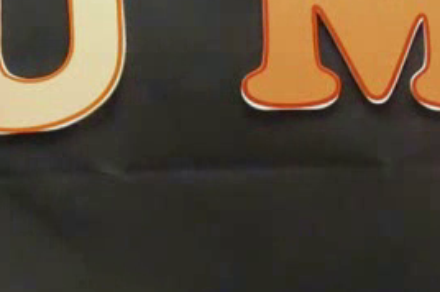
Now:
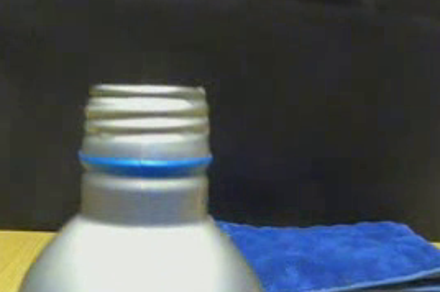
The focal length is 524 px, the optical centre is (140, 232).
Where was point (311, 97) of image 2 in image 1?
[340, 254]
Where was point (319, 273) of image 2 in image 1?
out of view
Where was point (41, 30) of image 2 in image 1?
[94, 209]
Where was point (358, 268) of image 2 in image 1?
out of view
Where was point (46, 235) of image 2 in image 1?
out of view
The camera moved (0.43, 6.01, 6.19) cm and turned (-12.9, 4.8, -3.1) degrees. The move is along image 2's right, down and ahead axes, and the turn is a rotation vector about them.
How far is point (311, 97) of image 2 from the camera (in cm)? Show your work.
In image 1: (340, 254)
Lens distortion: too large to triangulate
Depth by eye ~ 44.5 cm
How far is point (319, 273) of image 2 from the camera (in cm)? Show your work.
In image 1: out of view, so can't triangulate
Depth by eye ~ 39.0 cm
